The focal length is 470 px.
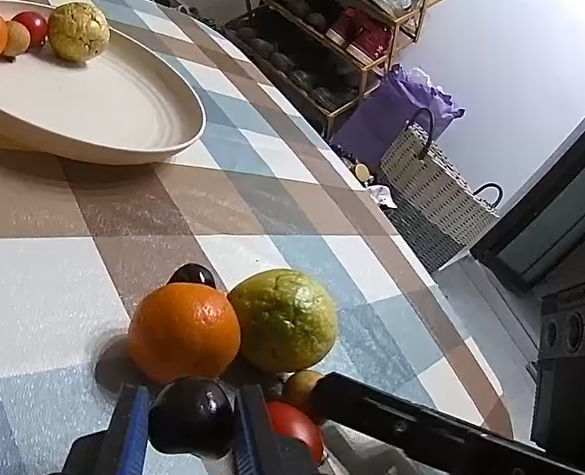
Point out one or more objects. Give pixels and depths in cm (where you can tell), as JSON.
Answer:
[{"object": "red fruit", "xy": [296, 428]}, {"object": "dark plum", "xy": [192, 418], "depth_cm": 11.4}]

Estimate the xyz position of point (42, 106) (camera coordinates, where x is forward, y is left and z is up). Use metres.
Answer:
(0.274, 0.165, 0.094)

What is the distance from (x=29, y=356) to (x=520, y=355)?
277.0cm

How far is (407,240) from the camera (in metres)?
1.419

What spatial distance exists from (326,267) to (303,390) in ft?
0.529

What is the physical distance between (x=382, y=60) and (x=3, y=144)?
183.5 centimetres

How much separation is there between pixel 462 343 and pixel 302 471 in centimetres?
42.6

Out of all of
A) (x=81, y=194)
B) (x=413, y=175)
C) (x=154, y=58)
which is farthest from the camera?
(x=413, y=175)

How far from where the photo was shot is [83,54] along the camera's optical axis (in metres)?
0.330

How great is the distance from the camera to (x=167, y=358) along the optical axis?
17.1cm

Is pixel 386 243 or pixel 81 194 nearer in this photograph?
pixel 81 194

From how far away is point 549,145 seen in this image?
1.720m

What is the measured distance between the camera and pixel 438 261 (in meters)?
1.520

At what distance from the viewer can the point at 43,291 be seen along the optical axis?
0.597 feet

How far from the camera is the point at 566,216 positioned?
8.600ft

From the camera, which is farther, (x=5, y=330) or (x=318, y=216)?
(x=318, y=216)

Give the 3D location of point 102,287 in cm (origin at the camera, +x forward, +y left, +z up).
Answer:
(20.7, 9.0, -2.3)

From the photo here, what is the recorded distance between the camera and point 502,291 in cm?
273.8
